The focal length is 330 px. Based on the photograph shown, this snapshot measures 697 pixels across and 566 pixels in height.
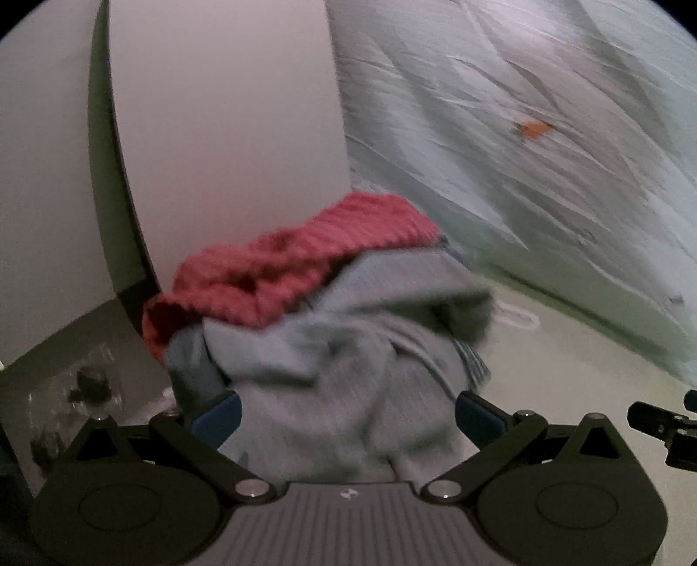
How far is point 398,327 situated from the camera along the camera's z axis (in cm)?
22.4

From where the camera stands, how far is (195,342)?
0.218m

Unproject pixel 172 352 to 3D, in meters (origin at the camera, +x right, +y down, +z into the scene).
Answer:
(-0.121, 0.023, 0.203)

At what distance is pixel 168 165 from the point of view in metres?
0.307

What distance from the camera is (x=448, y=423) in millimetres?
217

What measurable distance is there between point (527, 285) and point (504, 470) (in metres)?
0.541

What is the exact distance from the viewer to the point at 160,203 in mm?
315

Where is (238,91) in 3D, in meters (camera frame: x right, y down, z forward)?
(-0.144, -0.303, 0.340)

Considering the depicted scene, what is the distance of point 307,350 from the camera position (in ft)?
0.672

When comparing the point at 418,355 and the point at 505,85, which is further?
the point at 505,85

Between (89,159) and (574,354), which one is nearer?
(89,159)

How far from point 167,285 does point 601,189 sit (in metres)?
0.611

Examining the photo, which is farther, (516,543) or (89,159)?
(89,159)

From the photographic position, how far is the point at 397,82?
0.424 metres

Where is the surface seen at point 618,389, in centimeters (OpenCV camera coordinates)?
(41.8, 10.8, 36.6)

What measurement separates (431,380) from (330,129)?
0.460 meters

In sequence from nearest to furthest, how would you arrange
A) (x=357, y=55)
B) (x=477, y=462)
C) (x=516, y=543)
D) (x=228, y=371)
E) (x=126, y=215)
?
(x=516, y=543) < (x=477, y=462) < (x=228, y=371) < (x=126, y=215) < (x=357, y=55)

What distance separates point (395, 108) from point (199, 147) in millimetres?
318

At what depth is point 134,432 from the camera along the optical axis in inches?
3.18

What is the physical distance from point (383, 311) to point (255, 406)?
0.112 m

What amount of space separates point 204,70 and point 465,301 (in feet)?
1.330

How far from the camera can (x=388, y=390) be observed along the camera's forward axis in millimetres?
205

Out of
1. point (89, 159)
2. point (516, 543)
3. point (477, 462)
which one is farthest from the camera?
point (89, 159)
